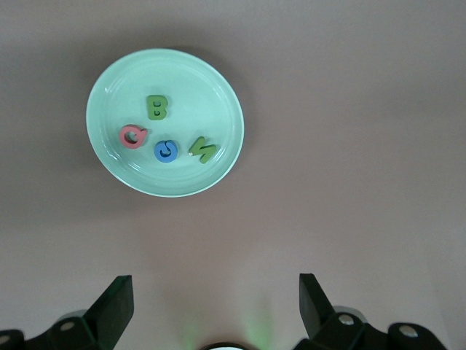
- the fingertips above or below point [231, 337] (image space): above
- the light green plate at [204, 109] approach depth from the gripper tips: 22.4 cm
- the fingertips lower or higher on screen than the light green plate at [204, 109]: lower
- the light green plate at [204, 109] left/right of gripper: left
